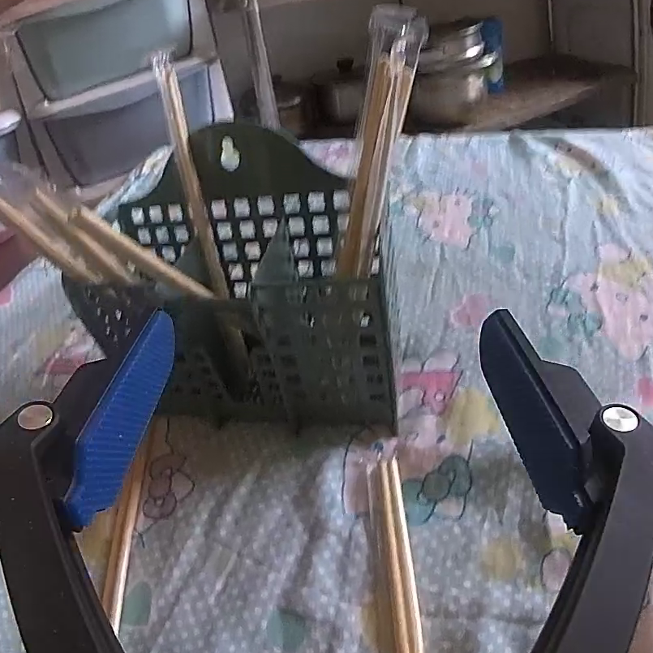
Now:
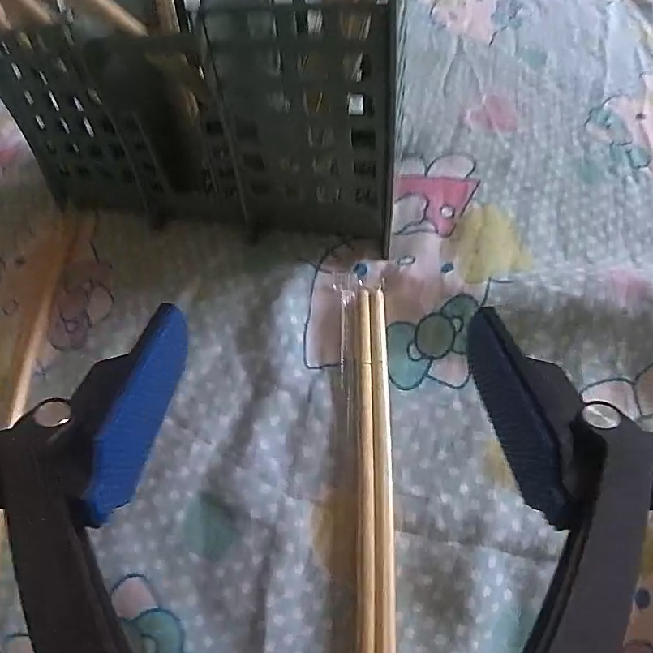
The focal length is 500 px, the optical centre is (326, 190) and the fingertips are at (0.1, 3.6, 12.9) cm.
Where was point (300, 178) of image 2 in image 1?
[328, 388]
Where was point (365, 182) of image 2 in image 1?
[375, 387]
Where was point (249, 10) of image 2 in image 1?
[286, 286]
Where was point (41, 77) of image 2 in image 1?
[125, 320]
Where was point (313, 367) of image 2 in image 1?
[351, 516]
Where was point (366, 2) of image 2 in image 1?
[364, 277]
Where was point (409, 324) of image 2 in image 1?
[417, 480]
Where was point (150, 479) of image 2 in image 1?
[238, 601]
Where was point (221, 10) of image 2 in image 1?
[266, 286]
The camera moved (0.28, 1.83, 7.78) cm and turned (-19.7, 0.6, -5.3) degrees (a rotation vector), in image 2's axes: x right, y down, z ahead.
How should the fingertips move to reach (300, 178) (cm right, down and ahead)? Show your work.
Match in image 1: (328, 388)
Lens distortion: too large to triangulate
Estimated depth: about 18.8 cm
Right of the camera = (x - centre x) * depth / focal length = (300 - 326) * 18.8 / 500 = -1.0 cm
Down from the camera = (y - centre y) * depth / focal length = (178 - 190) * 18.8 / 500 = -0.5 cm
From the fingertips = (right, down, depth) - fingertips = (-1.0, -0.5, 18.8) - (0.1, 3.6, 12.9) = (-1.1, -4.1, 5.9) cm
Between the fingers? no
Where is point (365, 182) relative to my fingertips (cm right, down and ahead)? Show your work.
Match in image 1: (375, 387)
Lens distortion: too large to triangulate
Estimated depth: about 18.2 cm
Right of the camera = (x - centre x) * depth / focal length = (365 - 326) * 18.2 / 500 = 1.4 cm
Down from the camera = (y - centre y) * depth / focal length = (182 - 190) * 18.2 / 500 = -0.3 cm
From the fingertips = (right, down, depth) - fingertips = (1.4, -0.3, 18.2) - (0.1, 3.6, 12.9) = (1.3, -3.9, 5.3) cm
Between the fingers? no
